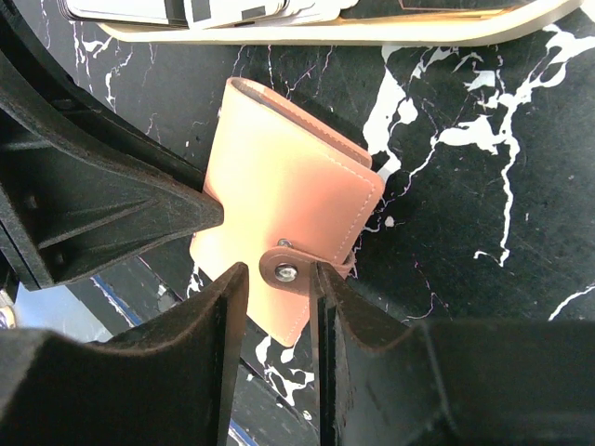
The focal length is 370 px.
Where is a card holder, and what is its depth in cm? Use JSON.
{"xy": [298, 190], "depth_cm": 14.6}
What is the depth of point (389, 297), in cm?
16.1
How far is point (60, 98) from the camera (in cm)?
14.2
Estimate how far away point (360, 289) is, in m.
0.17
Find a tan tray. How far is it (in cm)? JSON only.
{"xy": [493, 27], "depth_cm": 7.3}
